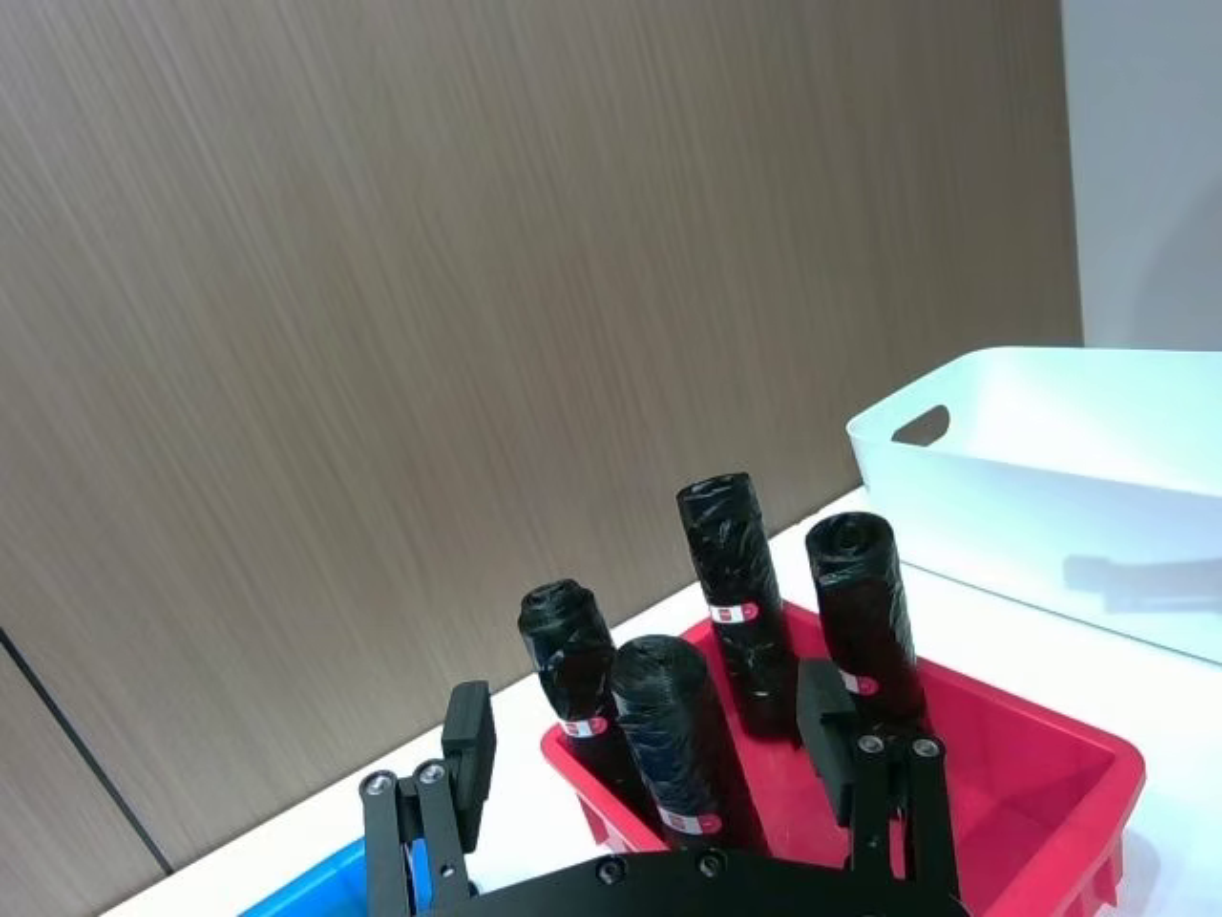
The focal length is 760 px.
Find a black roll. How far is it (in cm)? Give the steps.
Position in the image: (673, 717)
Opposite edges: (641, 766), (729, 735)
Size in pixels = √((729 - 641)² + (766 - 735)²) = 93 px
Physical size ≈ 3.9 cm
Depth = focal length · physical size / size in pixels = 760 · 3.9 / 93 = 31.9 cm
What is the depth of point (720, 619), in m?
0.45
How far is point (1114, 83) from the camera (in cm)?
73.9
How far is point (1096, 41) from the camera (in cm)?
73.7
